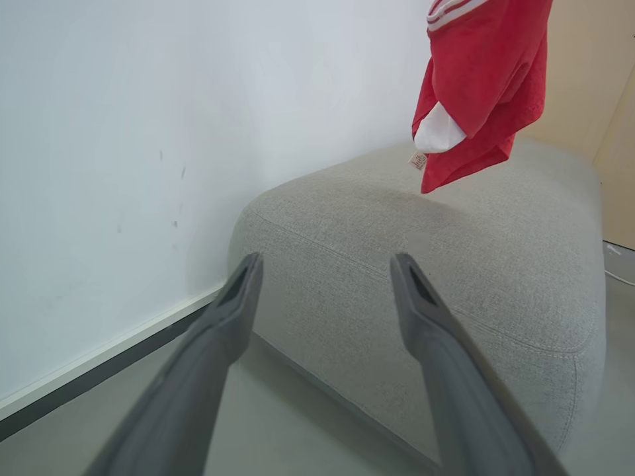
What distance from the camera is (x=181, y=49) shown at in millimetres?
510

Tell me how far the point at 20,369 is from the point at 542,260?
30.71 inches

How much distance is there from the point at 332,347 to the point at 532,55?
0.414 metres

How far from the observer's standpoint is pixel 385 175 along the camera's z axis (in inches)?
24.74

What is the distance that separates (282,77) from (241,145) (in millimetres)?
170

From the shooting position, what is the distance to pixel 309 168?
0.857 metres

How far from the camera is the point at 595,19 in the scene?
1.074m

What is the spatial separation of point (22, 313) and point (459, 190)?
725 millimetres

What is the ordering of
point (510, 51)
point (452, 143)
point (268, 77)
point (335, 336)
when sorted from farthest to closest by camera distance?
point (268, 77), point (335, 336), point (452, 143), point (510, 51)

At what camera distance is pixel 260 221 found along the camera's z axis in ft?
1.672

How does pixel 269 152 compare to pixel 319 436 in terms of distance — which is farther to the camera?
pixel 269 152

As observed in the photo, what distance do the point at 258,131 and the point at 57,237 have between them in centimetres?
40.5

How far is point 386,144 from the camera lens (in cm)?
113.3

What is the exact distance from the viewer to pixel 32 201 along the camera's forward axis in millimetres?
425

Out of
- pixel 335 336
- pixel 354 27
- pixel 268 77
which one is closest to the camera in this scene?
pixel 335 336

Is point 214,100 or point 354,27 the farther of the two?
point 354,27

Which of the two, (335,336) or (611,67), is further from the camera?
(611,67)

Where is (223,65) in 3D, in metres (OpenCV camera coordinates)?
(-0.164, -0.303, 0.576)

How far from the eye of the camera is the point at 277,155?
753 mm

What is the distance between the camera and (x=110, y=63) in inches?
17.45

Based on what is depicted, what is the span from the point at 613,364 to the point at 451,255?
68.3 cm

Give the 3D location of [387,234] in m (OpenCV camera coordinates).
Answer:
(0.098, -0.005, 0.447)

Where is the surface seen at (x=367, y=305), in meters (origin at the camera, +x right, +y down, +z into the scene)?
(0.064, 0.087, 0.407)
